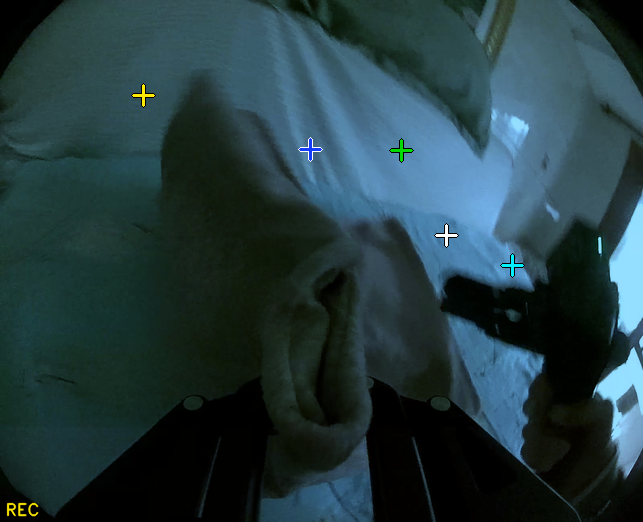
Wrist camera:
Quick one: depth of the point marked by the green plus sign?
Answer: Its depth is about 42.5 cm.
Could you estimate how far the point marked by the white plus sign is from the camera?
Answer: Looks like 49.0 cm.
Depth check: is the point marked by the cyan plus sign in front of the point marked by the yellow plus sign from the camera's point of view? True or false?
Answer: False.
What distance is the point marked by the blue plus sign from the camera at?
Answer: 36.6 cm.
